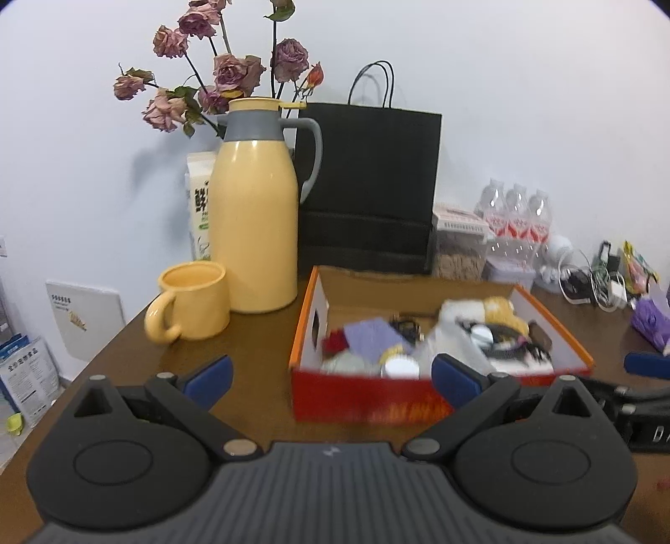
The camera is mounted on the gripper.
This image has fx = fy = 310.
[request] Depth estimate for the jug at column 253, row 226, please. I need it in millimetres. Answer in JSON.
[reply] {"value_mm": 406}
[request] Who is nearer to the camera, the surface at column 474, row 314 or the surface at column 343, row 399? Answer in JSON.
[reply] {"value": "surface at column 343, row 399"}
[request] Need depth of the surface at column 514, row 147 from the camera. I need it in millimetres. Answer in JSON.
[reply] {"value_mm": 558}
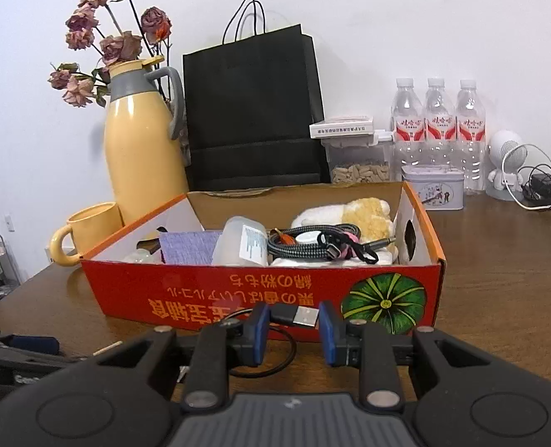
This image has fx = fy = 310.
[request] Depth estimate for the surface at column 188, row 97, please. I need it in millimetres. Answer in JSON.
[reply] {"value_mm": 551}
[request] Who is nearer to the camera, the translucent bottle at column 243, row 245 or the plush toy at column 359, row 214? Answer in JSON.
[reply] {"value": "translucent bottle"}
[request] Need depth of the brown counter at column 522, row 289 from the camera. I need it in millimetres. Answer in JSON.
[reply] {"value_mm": 226}
